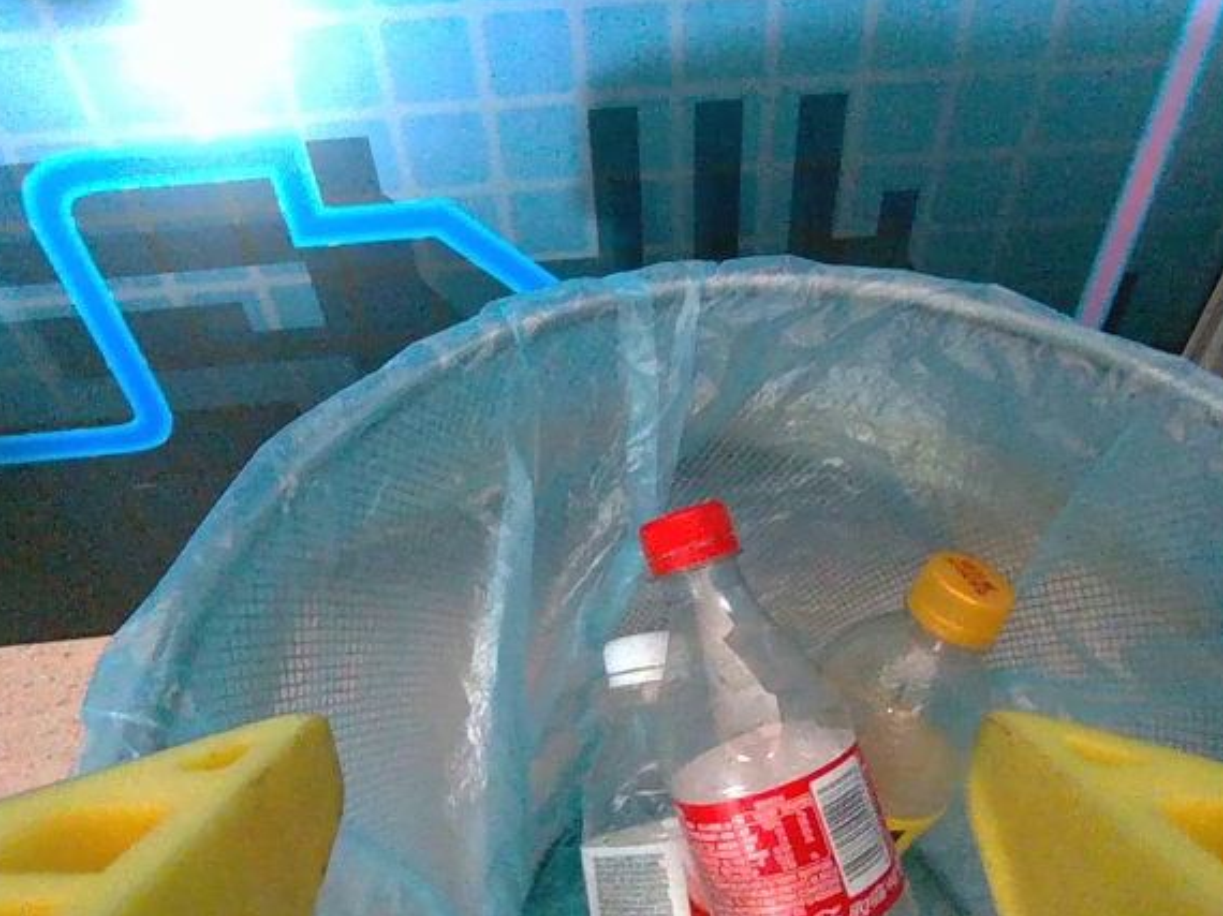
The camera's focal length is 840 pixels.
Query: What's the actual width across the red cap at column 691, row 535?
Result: 0.6 in
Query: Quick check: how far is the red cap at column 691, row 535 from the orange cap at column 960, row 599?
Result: 3.6 in
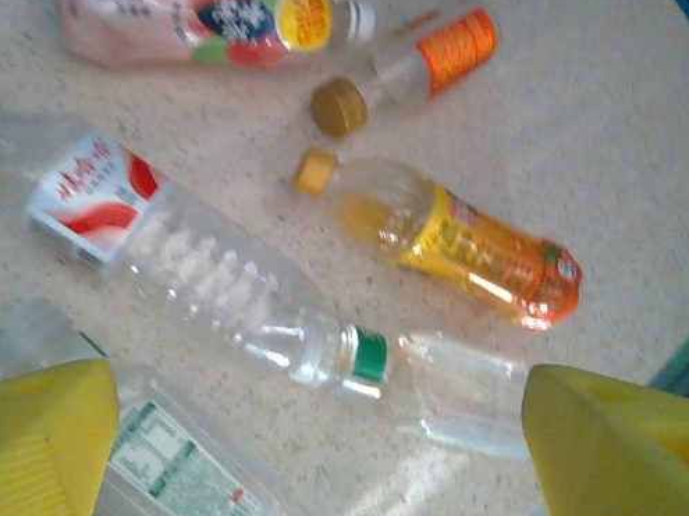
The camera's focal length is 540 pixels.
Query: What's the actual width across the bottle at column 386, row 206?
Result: 2.1 in
